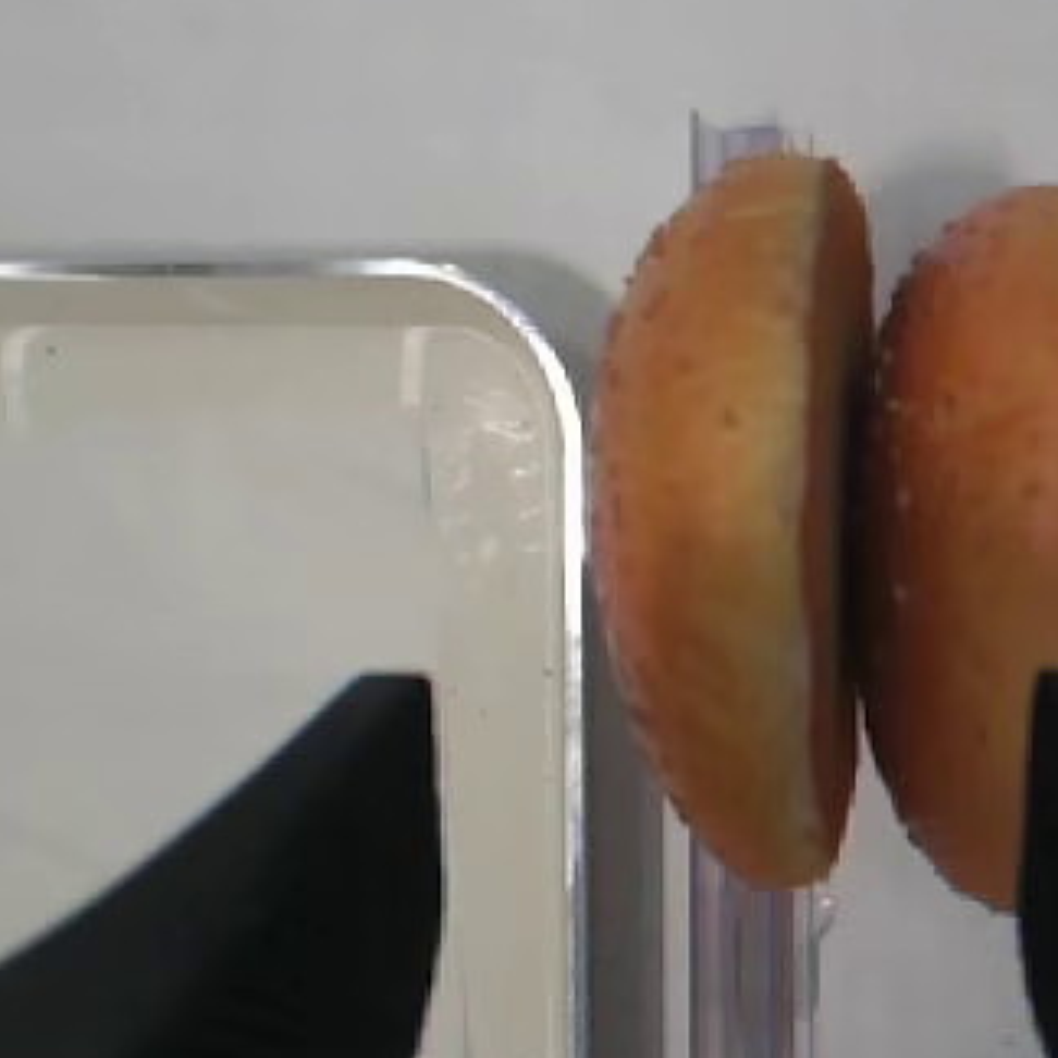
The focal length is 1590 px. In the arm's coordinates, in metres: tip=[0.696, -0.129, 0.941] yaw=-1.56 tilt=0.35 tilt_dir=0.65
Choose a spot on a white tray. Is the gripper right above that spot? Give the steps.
White tray: at (40, 540)
Spot straight below the gripper: (817, 650)
Offset right in the image ~ -0.161 m
Offset up in the image ~ -0.009 m (as if seen from straight overhead; perspective puts the point's pixel above the landing spot)
Image right, in the arm's axes = (cos(yaw), sin(yaw)) = (cos(-1.56), sin(-1.56)) = (0.011, -1.000)
Image up, in the arm's axes = (-sin(yaw), cos(yaw)) = (1.000, 0.011)
Move = offset right * image right + offset up * image up = -0.161 * (0.011, -1.000) + (-0.009) * (1.000, 0.011) = (-0.011, 0.161) m
Target = tip + move = (0.696, -0.129) + (-0.011, 0.161) = (0.685, 0.032) m
Length of the move = sqrt((-0.011)**2 + 0.161**2) = 0.161 m
Lined up (within 0.02 m)? 0.161 >= 0.02, so no
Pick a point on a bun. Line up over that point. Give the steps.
Bun: at (729, 393)
Spot straight below the gripper: (817, 650)
Offset right in the image ~ -0.010 m
Offset up in the image ~ 0.027 m
Image right, in the arm's axes = (cos(yaw), sin(yaw)) = (cos(-1.56), sin(-1.56)) = (0.011, -1.000)
Image up, in the arm's axes = (-sin(yaw), cos(yaw)) = (1.000, 0.011)
Move = offset right * image right + offset up * image up = -0.010 * (0.011, -1.000) + 0.027 * (1.000, 0.011) = (0.027, 0.010) m
Target = tip + move = (0.696, -0.129) + (0.027, 0.010) = (0.723, -0.119) m
Length of the move = sqrt(0.027**2 + 0.010**2) = 0.029 m
Lined up already (within 0.02 m)? 0.029 >= 0.02, so no
